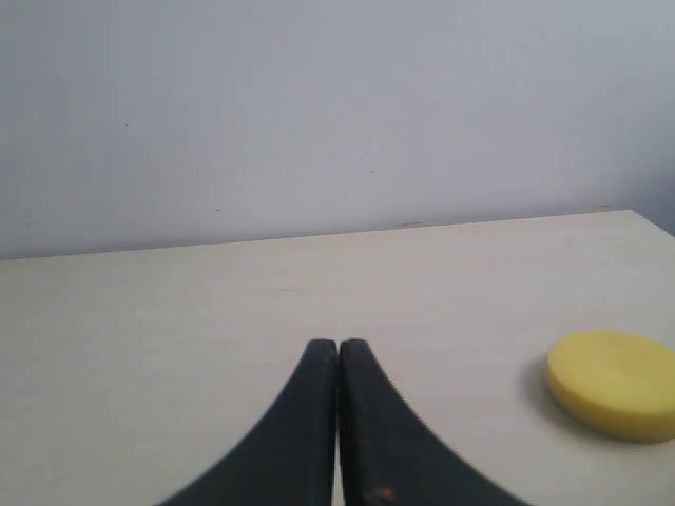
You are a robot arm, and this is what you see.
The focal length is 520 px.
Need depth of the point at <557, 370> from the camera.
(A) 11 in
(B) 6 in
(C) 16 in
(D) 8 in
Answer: (C)
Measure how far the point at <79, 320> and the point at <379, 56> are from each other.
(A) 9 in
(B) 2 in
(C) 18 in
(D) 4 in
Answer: (C)
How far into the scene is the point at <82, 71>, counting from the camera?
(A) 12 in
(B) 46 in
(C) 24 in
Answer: (C)
